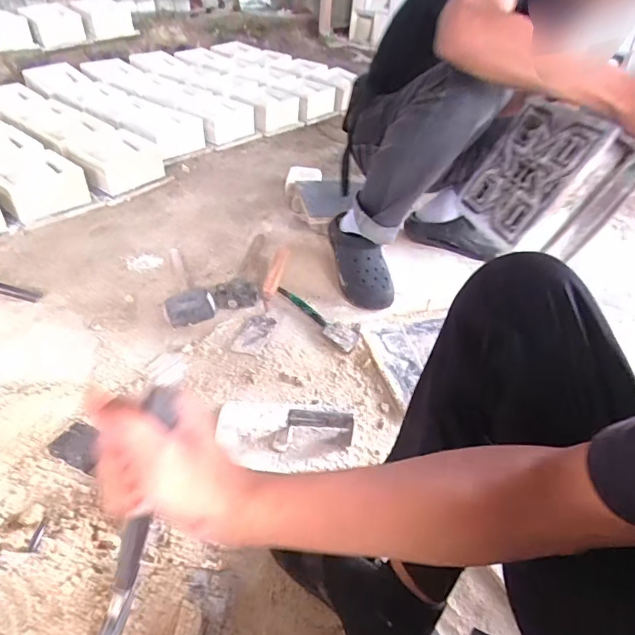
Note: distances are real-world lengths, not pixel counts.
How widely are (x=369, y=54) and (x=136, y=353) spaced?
2101 mm

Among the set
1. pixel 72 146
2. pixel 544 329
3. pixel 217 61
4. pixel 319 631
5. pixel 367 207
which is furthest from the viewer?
pixel 217 61

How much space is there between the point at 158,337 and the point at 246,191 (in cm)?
65.6

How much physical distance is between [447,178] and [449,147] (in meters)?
0.345

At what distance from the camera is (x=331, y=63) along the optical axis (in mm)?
2188

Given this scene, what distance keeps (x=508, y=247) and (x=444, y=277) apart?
34.0 centimetres

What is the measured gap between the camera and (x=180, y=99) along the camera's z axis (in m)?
1.599

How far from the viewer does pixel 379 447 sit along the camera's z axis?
761mm

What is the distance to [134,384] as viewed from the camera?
0.840 meters

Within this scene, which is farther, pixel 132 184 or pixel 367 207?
pixel 132 184

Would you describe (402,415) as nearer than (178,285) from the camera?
Yes

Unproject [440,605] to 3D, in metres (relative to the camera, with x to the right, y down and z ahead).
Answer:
(0.128, 0.301, 0.473)

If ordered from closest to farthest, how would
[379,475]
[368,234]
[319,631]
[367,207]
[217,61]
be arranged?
1. [379,475]
2. [319,631]
3. [368,234]
4. [367,207]
5. [217,61]

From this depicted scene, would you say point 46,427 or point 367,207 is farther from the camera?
point 367,207

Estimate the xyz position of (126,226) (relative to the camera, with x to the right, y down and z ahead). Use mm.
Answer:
(-516, -245, 1226)

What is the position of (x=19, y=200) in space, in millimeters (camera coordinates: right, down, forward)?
(-775, -304, 1180)

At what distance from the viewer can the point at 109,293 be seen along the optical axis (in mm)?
1028

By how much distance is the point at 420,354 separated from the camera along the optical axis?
0.917 metres

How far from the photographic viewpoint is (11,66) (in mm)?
1624

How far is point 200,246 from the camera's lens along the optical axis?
1.165 meters

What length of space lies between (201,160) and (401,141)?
2.805 feet

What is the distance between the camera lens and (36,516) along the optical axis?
2.087 feet

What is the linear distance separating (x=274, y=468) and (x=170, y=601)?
26.4 cm
